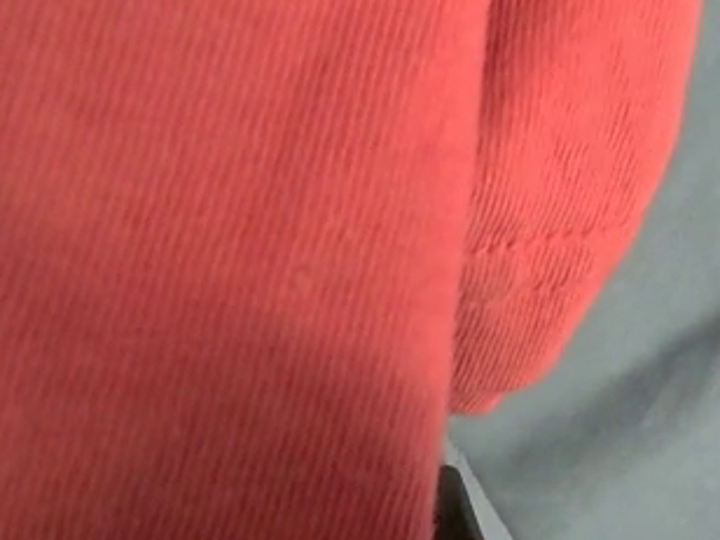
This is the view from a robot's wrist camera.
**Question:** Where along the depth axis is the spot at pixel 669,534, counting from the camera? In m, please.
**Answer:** 0.232

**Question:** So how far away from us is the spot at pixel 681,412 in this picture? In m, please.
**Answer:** 0.226

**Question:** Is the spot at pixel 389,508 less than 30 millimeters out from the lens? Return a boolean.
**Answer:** false

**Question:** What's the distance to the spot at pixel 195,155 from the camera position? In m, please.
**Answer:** 0.077

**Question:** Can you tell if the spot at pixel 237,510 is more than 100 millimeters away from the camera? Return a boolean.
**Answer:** false

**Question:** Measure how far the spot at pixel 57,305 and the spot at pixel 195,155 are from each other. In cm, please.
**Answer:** 1.6

